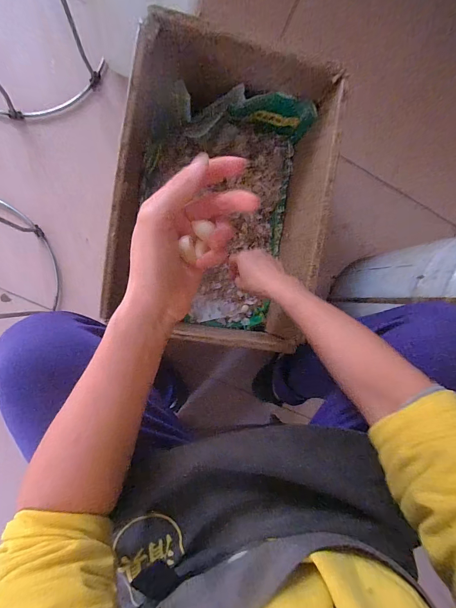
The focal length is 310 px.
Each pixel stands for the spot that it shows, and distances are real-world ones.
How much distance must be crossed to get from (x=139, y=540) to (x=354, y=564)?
22.4 centimetres

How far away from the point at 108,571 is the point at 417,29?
1.078m

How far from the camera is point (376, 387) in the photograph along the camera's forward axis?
0.320 m

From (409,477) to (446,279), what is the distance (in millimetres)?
326

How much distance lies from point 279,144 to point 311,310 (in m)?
0.470

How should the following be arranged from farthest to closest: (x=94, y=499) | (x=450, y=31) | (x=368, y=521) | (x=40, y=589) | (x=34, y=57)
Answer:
(x=450, y=31) → (x=34, y=57) → (x=368, y=521) → (x=94, y=499) → (x=40, y=589)

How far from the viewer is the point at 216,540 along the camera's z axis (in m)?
0.295

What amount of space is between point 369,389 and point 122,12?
0.668 metres

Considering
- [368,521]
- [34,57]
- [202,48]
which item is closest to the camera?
[368,521]

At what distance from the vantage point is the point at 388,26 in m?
0.786

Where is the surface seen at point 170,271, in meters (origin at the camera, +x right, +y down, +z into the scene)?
(-0.042, -0.022, 0.219)

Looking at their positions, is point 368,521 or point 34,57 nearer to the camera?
point 368,521

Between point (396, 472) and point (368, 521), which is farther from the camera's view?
point (368, 521)

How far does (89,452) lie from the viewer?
0.234 meters

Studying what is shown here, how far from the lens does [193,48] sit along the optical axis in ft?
1.693

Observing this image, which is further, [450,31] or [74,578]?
[450,31]

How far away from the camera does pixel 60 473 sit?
232 millimetres

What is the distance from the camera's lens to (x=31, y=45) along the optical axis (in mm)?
636

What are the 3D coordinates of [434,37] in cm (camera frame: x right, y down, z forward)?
(43.7, -56.4, 72.1)

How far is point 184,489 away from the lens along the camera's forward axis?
31.1cm

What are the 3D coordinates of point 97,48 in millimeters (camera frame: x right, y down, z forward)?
(-259, -499, 626)

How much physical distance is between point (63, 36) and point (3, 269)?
0.490 metres

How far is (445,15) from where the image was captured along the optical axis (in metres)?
0.699
